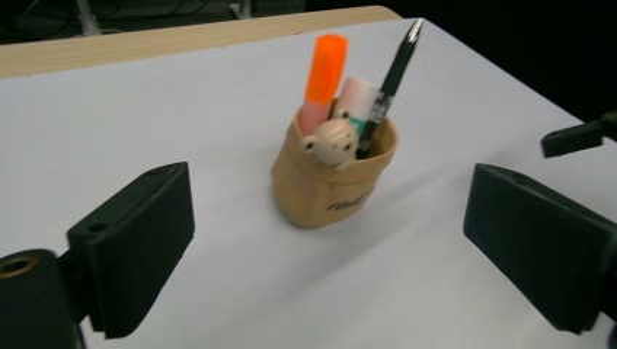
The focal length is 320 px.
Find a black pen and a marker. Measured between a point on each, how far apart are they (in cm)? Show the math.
Black pen: pixel (408, 45), depth ≈ 21.3 cm
Marker: pixel (331, 45), depth ≈ 18.7 cm
Offset across the image ≈ 5.5 cm
Depth offset = 21.3 - 18.7 = 2.6 cm
Straight-line distance = √(offset across the image² + depth offset²) = √(5.5² + 2.6²) = 6.1 cm
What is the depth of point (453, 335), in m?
0.220
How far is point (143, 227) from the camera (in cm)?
7.1
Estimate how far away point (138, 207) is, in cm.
7.0
